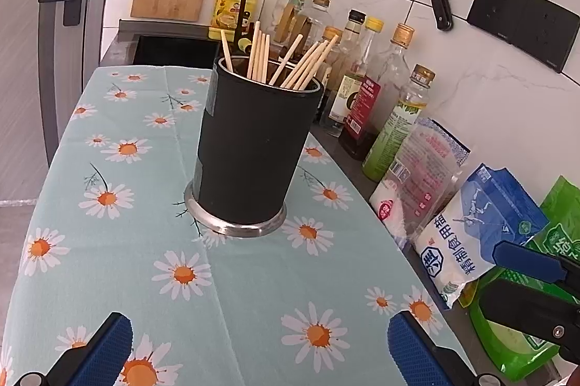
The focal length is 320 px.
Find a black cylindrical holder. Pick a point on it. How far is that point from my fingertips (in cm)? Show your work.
Where the fingertips would meet: pixel (262, 309), depth ≈ 13.1 cm
Black cylindrical holder: pixel (256, 126), depth ≈ 26.5 cm
Ahead = object depth - fingertip depth = 26.5 - 13.1 = 13.4 cm
Right of the fingertips ≈ -0.5 cm
Down from the fingertips ≈ -12.0 cm
Straight-line distance = √(ahead² + right² + down²) = √(13.4² + (-0.5)² + (-12.0)²) = 18.0 cm
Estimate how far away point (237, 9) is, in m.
0.964
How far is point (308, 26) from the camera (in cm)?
56.1
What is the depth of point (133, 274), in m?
0.272
